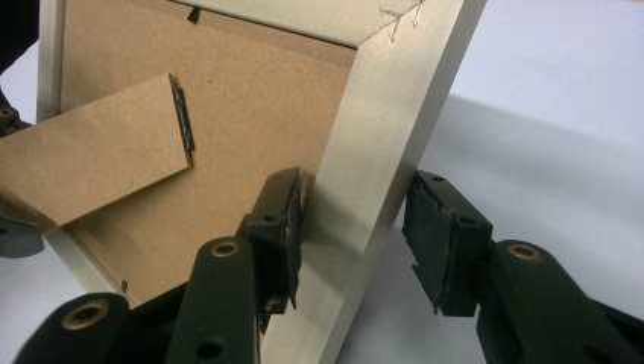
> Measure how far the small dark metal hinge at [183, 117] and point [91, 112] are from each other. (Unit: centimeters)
around 5.0cm
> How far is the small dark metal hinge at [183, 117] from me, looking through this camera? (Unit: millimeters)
around 156mm
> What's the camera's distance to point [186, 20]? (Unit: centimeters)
around 14.6cm
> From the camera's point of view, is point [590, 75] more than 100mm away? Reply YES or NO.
YES
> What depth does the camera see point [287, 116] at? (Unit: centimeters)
around 10.8cm
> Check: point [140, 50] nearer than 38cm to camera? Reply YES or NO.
YES
